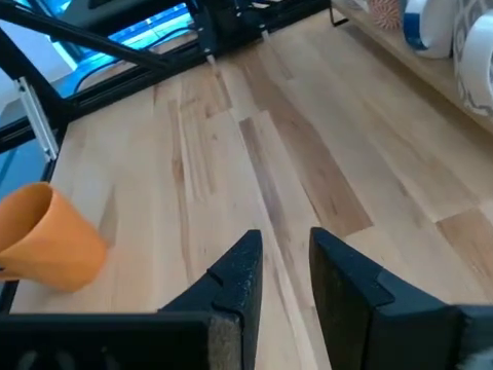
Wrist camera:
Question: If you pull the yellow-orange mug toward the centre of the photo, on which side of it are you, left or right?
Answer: right

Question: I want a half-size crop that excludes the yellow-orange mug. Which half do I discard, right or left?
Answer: left

